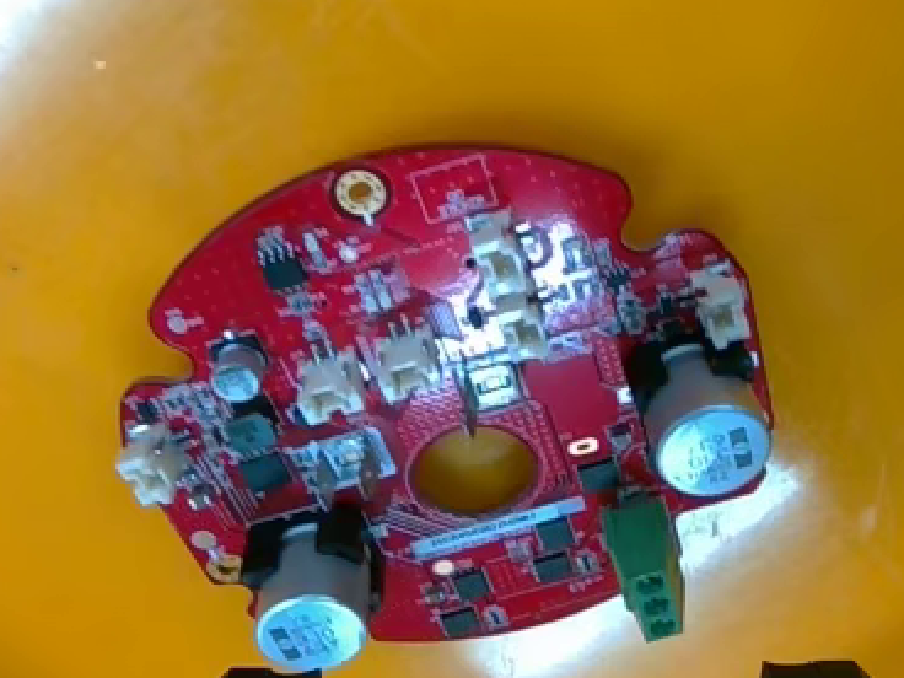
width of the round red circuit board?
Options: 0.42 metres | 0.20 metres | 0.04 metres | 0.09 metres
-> 0.09 metres
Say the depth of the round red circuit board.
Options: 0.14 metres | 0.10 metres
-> 0.14 metres
